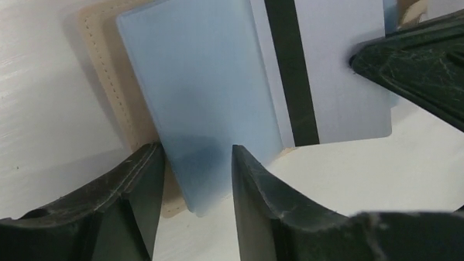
Prompt: If you stood behind the camera looking the way it points, which hand would be on the side of the striped credit card at (317,8): right or left? Return JSON.
Response: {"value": "right"}

Prompt: Does the part of the beige card holder at (98,29) fall inside the right half of the frame? Return JSON.
Response: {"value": "no"}

